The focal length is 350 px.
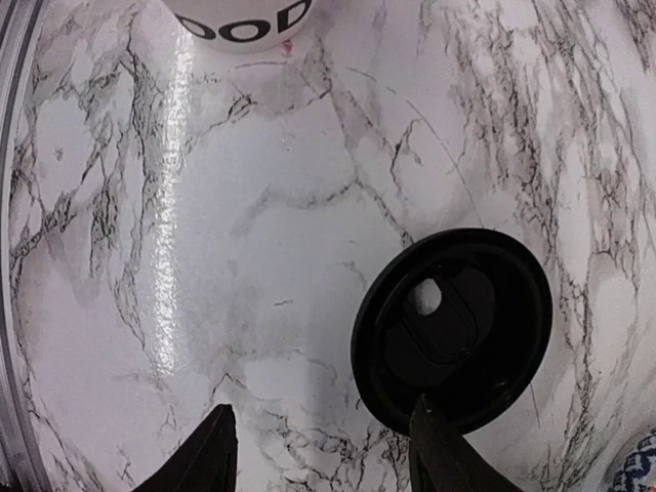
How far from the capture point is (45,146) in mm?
135

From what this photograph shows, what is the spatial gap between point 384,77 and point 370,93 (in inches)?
0.43

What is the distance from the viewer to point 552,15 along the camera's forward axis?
0.144 metres

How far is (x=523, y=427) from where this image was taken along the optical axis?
0.504ft

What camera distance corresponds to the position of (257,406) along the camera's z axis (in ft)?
0.478

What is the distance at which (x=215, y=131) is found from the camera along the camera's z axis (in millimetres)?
139

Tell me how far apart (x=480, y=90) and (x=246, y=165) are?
0.113 m

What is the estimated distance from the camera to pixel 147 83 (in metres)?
0.137

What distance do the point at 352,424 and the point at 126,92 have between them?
0.185 m

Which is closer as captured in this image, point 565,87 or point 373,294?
point 373,294

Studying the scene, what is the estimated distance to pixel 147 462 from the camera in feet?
0.474

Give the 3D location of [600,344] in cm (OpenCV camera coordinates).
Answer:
(16.2, 5.8, 15.4)

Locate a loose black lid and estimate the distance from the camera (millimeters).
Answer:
(451,339), 142 millimeters

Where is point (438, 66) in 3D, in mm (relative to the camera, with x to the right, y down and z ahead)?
(55, -82, 143)

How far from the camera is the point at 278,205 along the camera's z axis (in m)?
0.142

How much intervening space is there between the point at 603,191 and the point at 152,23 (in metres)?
0.250
